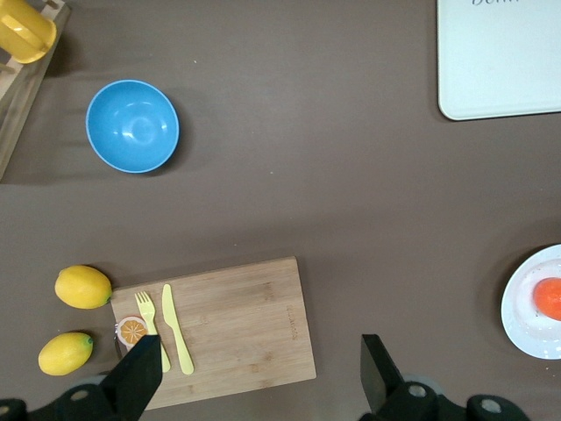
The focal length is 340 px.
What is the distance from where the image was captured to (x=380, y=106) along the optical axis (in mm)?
568

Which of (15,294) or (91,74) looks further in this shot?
(15,294)

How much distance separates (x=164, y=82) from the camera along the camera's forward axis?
0.543 m

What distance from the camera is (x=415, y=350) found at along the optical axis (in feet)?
2.119

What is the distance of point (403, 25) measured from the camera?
0.548 metres

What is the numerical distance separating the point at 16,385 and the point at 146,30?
0.664 m

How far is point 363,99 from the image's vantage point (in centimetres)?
56.4

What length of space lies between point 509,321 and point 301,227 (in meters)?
0.429

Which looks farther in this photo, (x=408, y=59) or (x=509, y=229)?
(x=509, y=229)

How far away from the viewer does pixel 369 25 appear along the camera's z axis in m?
0.545

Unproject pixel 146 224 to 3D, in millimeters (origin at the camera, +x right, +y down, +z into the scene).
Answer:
(-233, 18, 580)

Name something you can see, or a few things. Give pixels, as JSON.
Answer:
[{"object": "orange", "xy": [550, 298]}]

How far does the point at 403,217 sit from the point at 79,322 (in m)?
0.607

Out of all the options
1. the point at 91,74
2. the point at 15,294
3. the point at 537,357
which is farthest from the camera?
the point at 537,357

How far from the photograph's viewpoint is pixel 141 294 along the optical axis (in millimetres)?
580

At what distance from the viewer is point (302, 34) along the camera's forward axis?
54.2 centimetres

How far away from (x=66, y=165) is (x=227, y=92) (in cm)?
29.2

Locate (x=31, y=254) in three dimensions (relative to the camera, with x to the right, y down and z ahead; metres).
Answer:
(-0.432, 0.070, 0.578)
